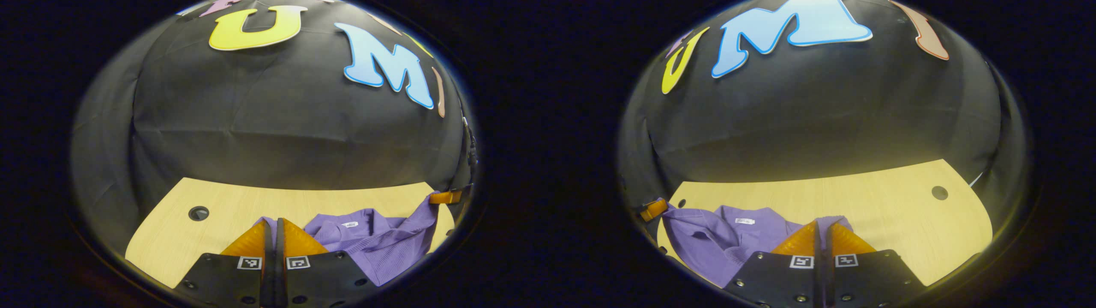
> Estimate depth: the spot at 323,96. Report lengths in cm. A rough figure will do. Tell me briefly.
Roughly 33 cm.
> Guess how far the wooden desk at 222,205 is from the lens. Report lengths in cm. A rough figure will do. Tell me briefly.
Somewhere near 35 cm.
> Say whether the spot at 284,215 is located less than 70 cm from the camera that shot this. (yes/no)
Yes.
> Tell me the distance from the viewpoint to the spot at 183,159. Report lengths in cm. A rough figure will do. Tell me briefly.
49 cm.
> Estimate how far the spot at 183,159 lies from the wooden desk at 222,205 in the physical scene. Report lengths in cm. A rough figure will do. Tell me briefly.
About 31 cm, straight-line.
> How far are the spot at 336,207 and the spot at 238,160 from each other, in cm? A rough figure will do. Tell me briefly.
About 36 cm apart.
